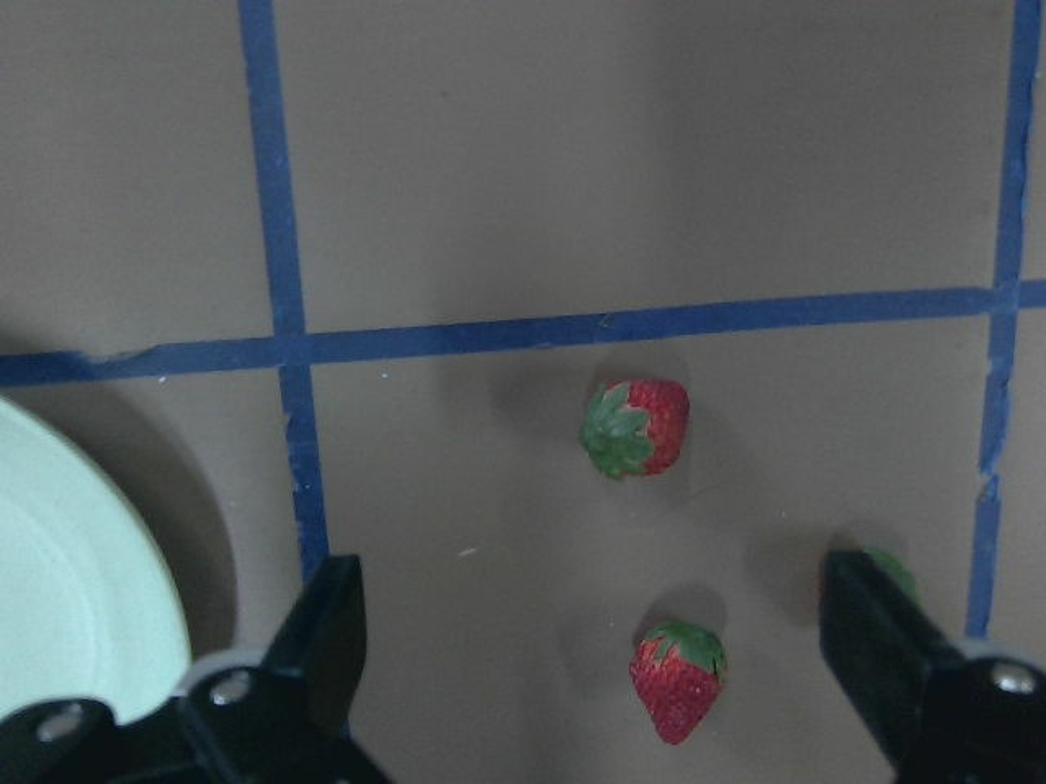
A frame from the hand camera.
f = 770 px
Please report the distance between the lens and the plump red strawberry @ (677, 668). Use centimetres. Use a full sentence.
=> The estimated depth of the plump red strawberry @ (677, 668) from the camera is 24.8 cm.
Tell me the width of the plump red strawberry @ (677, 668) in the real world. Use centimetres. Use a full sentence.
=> The plump red strawberry @ (677, 668) is approximately 2.9 cm in width.
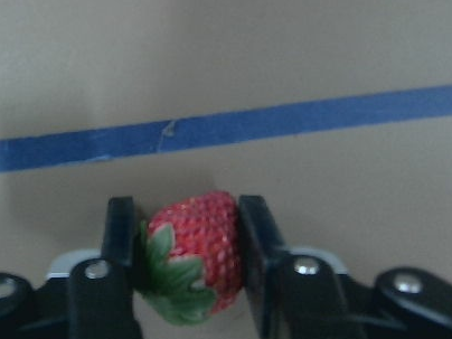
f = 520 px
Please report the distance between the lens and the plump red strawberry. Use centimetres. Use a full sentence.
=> The estimated depth of the plump red strawberry from the camera is 13.5 cm.
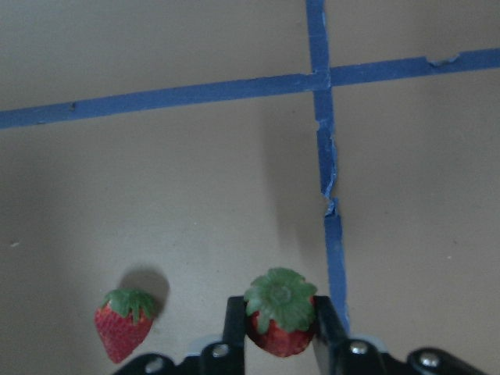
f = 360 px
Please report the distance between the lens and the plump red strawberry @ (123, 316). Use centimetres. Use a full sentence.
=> The estimated depth of the plump red strawberry @ (123, 316) from the camera is 18.7 cm.
